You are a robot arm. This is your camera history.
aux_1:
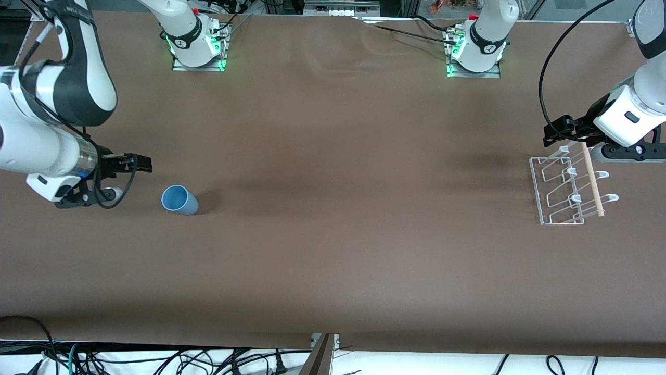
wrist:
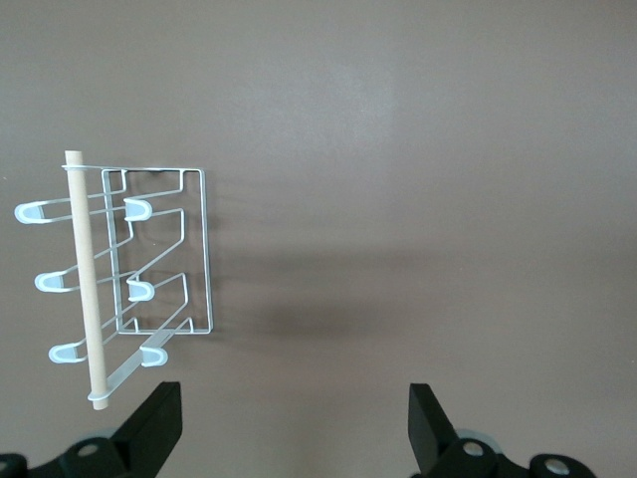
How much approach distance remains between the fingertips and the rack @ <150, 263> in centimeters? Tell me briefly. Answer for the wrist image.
33 cm from the fingertips.
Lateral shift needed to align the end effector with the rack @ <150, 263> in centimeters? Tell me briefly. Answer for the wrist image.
Maybe 21 cm to the left.
